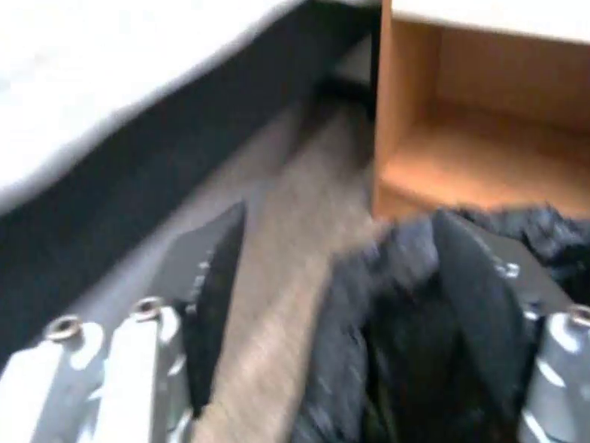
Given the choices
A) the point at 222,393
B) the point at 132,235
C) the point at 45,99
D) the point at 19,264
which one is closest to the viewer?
the point at 45,99

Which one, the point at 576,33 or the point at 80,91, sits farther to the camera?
the point at 576,33

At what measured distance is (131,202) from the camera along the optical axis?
1.144ft

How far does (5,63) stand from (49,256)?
0.130 m

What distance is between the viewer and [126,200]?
344 millimetres

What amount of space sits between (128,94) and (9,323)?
0.160 metres

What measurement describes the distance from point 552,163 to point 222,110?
575mm

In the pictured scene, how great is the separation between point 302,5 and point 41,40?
13.08 inches

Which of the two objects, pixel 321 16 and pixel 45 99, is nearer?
pixel 45 99

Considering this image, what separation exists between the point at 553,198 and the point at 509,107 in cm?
22.4

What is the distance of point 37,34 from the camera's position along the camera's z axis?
0.213 meters

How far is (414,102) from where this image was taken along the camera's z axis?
69.0 cm

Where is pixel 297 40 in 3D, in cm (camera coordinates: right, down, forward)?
(0.4, -18.4, 50.2)

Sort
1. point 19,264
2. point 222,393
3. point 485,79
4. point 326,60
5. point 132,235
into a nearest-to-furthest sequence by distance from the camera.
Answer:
1. point 19,264
2. point 132,235
3. point 222,393
4. point 326,60
5. point 485,79

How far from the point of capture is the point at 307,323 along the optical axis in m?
0.552

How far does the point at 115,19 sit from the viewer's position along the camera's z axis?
0.249m

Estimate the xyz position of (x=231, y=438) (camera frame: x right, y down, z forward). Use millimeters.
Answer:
(-79, 202, 451)

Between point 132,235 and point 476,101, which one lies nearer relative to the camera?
point 132,235

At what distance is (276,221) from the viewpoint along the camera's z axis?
705mm

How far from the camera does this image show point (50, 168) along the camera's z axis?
9.75 inches

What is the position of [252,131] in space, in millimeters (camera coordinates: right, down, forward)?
(-55, -89, 489)

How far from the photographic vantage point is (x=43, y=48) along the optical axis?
218 millimetres

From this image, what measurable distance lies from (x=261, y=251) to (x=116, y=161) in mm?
360
